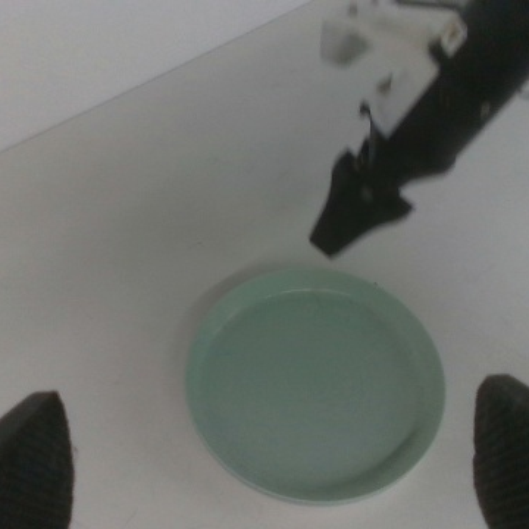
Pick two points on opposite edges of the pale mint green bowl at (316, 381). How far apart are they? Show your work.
Real span: about 19.3 cm
Opposite edges: (187, 386), (443, 386)
Apparent span = 443 - 187 = 256 px
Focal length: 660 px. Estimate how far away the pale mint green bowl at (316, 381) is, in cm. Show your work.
Depth = focal length * real span / apparent span = 660 * 19.3 / 256 = 49.8 cm
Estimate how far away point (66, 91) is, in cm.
67.2
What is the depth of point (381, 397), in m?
0.51
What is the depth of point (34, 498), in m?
0.10
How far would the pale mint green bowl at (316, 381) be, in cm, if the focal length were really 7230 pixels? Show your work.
Depth = focal length * real span / apparent span = 7230 * 19.3 / 256 = 545.1 cm
